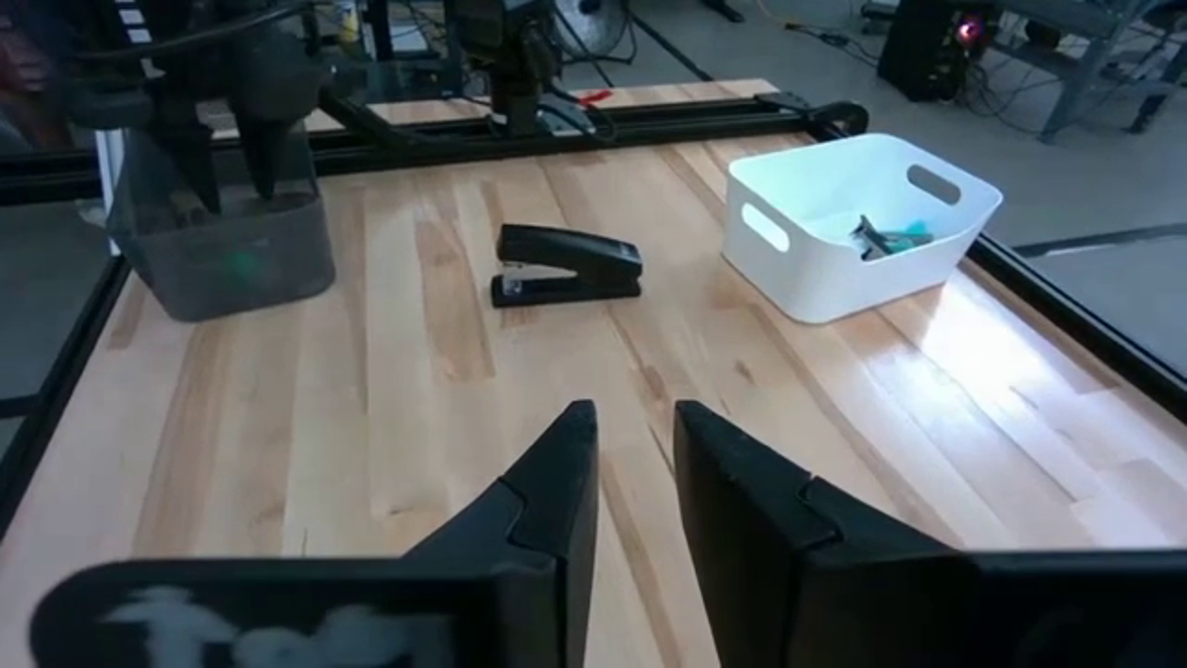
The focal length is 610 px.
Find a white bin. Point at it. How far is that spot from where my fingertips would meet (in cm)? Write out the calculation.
Where the fingertips would meet: pixel (649, 432), depth ~ 10.9 cm
White bin: pixel (805, 192), depth ~ 56.2 cm
Ahead = object depth - fingertip depth = 56.2 - 10.9 = 45.3 cm
Right of the fingertips ~ 19.0 cm
Down from the fingertips ~ -14.6 cm
Distance = sqrt(ahead**2 + right**2 + down**2) = sqrt(45.3**2 + 19.0**2 + (-14.6)**2) = 51.2 cm
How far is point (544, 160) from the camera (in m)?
0.671
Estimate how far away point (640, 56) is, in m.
3.515
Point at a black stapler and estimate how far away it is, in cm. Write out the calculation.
Pixel: (566, 266)
Edges: (505, 266), (642, 266)
Size in pixels = 642 - 505 = 137 px
Real size ~ 10.8 cm
Distance = focal length * real size / size in pixels = 610 * 10.8 / 137 = 48.1 cm
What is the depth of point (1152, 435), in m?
0.410
